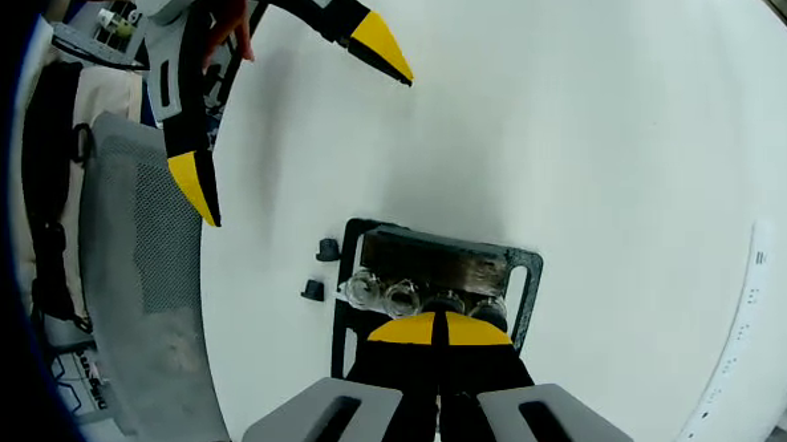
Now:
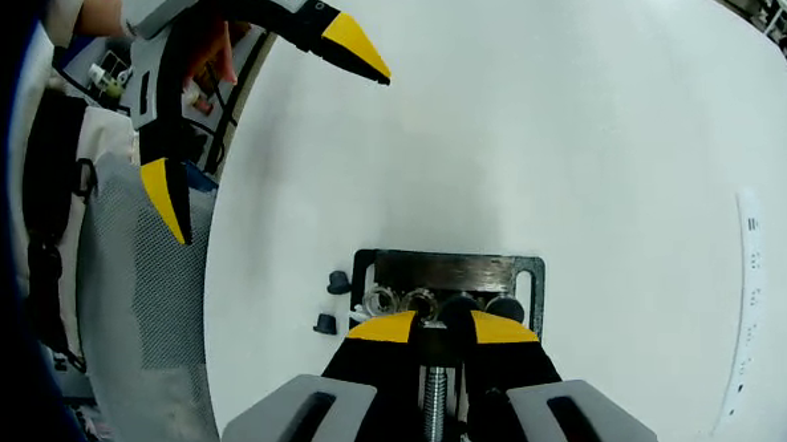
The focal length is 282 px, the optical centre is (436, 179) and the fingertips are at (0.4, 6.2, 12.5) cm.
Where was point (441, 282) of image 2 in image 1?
[429, 275]
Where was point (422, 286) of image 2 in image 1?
[409, 277]
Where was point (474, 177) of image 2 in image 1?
[487, 161]
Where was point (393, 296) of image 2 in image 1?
[377, 286]
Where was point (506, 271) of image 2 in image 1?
[498, 275]
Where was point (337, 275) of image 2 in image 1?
[327, 243]
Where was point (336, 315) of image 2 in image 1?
[324, 282]
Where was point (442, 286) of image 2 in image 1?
[430, 280]
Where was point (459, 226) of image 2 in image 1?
[464, 208]
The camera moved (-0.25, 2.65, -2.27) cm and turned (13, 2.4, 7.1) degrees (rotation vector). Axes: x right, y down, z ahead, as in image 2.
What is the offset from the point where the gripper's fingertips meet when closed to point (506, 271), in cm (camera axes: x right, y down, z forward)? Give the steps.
Same point in image 1: (498, 275)
Lens distortion: small
With the camera's turn undone = (498, 275) rotated by (-13, -2.4, -7.1) degrees = (508, 343)
Parallax in y = 343 - 271 = 72 px
Pixels from centre = 343 - 179 = 164 px
Depth = (focal length * move down - pixels from centre * move ahead) / parallax = (282 * 2.65 - 164 * (-2.27)) / 72 = (747.3 - (-372.28)) / 72 = 1119.58 / 72 = 15.5 cm
Right of the camera: about 4.1 cm
Down from the camera: about 5.4 cm
From the fingertips = (right, down, depth) - fingertips = (4.1, 5.4, 15.5) - (0.4, 6.2, 12.5) = (3.7, -0.8, 3.0) cm
Between the fingers? no
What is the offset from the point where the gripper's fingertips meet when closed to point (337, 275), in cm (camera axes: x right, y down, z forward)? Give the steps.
Same point in image 1: (327, 243)
Lens distortion: small
With the camera's turn undone = (327, 243) rotated by (-13, -2.4, -7.1) degrees = (317, 333)
Parallax in y = 333 - 275 = 58 px
Pixels from centre = 333 - 179 = 154 px
Depth = (focal length * move down - pixels from centre * move ahead) / parallax = (282 * 2.65 - 154 * (-2.27)) / 58 = (747.3 - (-349.58)) / 58 = 1096.88 / 58 = 18.9 cm
Right of the camera: about -7.2 cm
Down from the camera: about 7.0 cm
From the fingertips = (right, down, depth) - fingertips = (-7.2, 7.0, 18.9) - (0.4, 6.2, 12.5) = (-7.6, 0.8, 6.4) cm
Between the fingers? no
